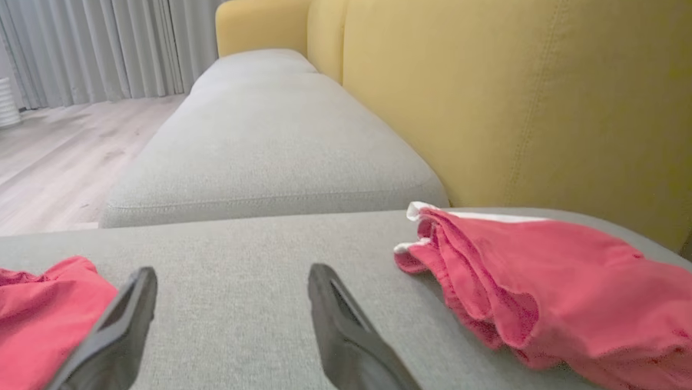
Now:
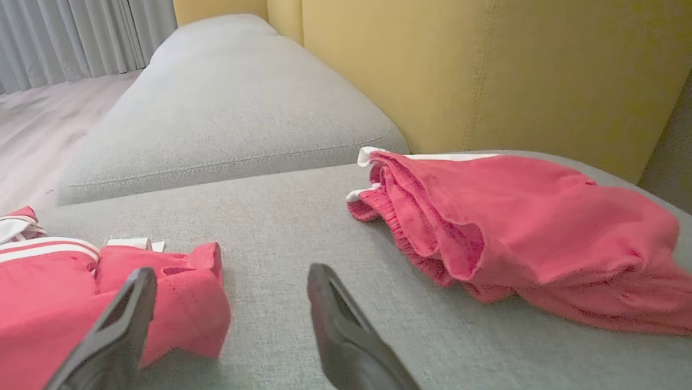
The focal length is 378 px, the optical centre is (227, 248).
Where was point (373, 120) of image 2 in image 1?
[414, 167]
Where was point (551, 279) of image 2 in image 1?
[601, 354]
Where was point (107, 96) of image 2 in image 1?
[146, 118]
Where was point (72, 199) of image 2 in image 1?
[117, 221]
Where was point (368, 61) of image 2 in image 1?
[409, 107]
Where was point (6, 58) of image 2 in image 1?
[53, 75]
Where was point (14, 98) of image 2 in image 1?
[57, 113]
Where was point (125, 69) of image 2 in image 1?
[164, 93]
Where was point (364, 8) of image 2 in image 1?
[408, 56]
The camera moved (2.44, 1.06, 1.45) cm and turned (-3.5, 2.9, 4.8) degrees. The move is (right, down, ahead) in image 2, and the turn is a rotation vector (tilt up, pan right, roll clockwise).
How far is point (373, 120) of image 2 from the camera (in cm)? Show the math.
Match in image 1: (414, 167)
Lens distortion: small
With the camera's turn undone = (414, 167) rotated by (3.5, -2.9, -4.8) degrees = (385, 130)
Disparity in x = 385 - 373 = 12 px
Pixels from centre = 385 - 227 = 158 px
Depth = (focal length · move right - pixels from centre · move ahead) / disparity = (378 · 2.44 - 158 · 1.45) / 12 = (922.32 - 229.1) / 12 = 693.22 / 12 = 57.8 cm
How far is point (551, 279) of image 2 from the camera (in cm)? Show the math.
Match in image 1: (601, 354)
Lens distortion: too large to triangulate
Depth by eye ≈ 17.3 cm
